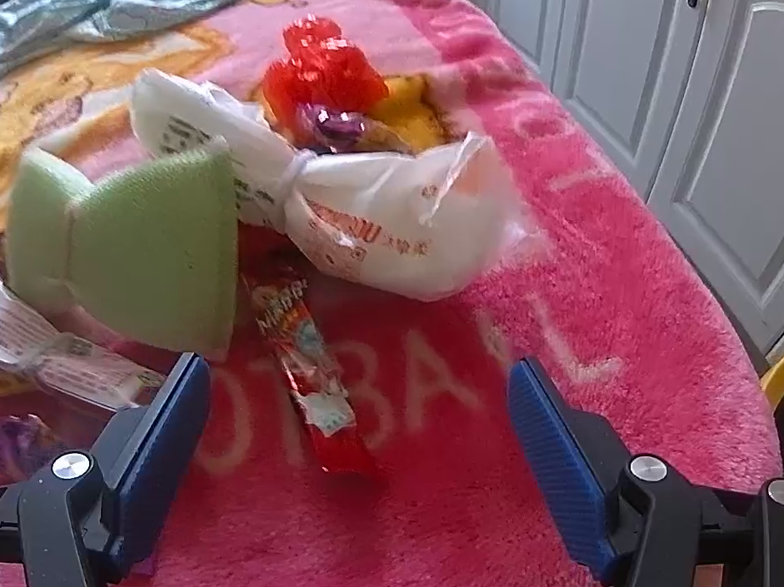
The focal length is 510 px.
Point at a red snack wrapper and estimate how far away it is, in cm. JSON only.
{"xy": [273, 280], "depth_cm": 22.0}
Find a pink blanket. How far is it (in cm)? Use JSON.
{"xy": [292, 574], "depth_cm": 14.4}
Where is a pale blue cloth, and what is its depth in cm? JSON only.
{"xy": [79, 9], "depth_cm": 52.5}
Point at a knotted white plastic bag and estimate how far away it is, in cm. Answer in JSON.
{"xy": [398, 224], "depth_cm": 18.3}
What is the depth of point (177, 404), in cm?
9.9
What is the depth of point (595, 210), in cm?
26.2
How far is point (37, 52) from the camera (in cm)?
49.7
